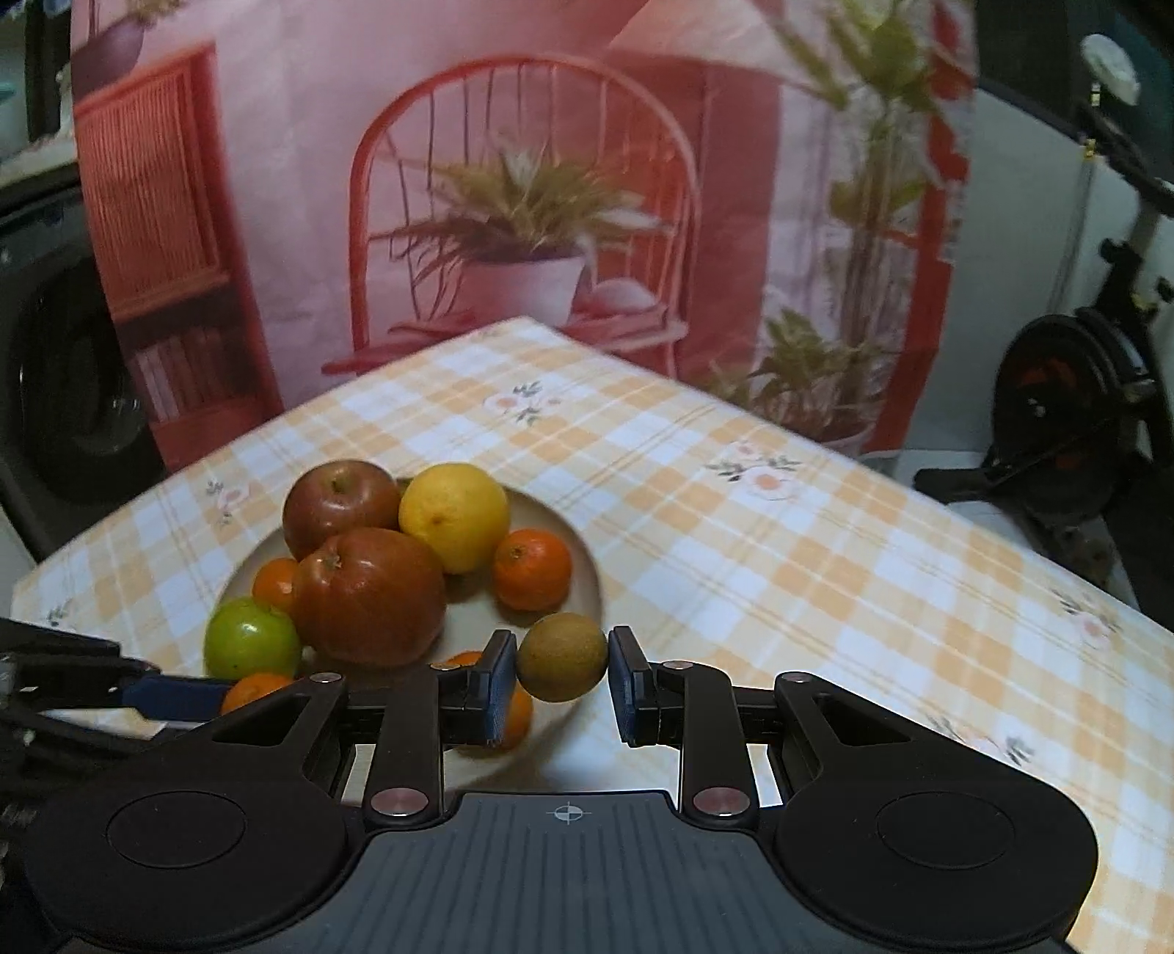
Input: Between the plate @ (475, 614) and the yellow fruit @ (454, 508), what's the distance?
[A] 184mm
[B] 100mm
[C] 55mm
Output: [C]
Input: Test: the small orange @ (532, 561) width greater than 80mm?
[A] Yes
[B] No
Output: [B]
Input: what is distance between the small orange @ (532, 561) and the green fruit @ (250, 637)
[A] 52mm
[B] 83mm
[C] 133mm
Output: [C]
